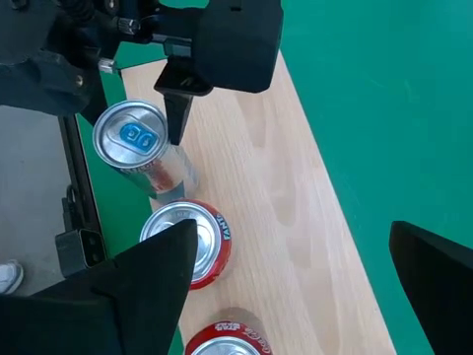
Would the silver lid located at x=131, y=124 lead if the shoe and the silver lid got reeled in toward the camera together?

Yes.

Suppose the image were accidentally flipped horizontally. Would the silver lid then show up to the left or right of the shoe?

Left.

If pixels are streamed from the bottom row upward, does the shoe arrive before the silver lid?

Yes.

If this photo were rotated 180 degrees, which would then sit nearer the bottom edge, the shoe or the silver lid?

The silver lid.

Sweeping your eyes right to left across the picture, which one do you see second, the silver lid or the shoe?

The shoe.

Suppose a cable pulls the shoe and the silver lid toward the lens at the same speed. Does the silver lid arrive first?

Yes.

